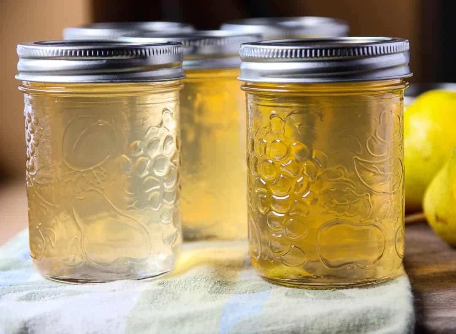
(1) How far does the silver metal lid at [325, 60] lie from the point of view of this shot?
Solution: ~0.438 m
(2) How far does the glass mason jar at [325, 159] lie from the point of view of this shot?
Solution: ~0.452 m
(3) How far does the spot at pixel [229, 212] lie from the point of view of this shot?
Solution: ~0.544 m
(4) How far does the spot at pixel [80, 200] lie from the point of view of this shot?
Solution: ~0.472 m
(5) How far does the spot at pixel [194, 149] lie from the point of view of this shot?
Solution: ~0.537 m
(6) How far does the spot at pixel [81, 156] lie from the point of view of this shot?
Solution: ~0.469 m
